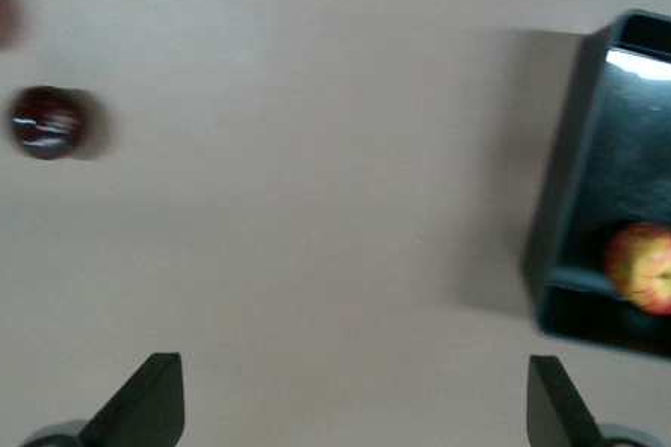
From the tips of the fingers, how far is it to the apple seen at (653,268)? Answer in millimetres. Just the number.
361
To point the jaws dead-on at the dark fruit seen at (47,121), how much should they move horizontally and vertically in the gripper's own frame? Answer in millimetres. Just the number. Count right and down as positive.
(-263, -70)
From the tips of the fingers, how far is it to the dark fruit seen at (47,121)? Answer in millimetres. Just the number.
407
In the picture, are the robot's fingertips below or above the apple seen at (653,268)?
below
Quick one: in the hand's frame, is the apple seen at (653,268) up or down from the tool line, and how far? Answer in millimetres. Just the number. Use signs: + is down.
43
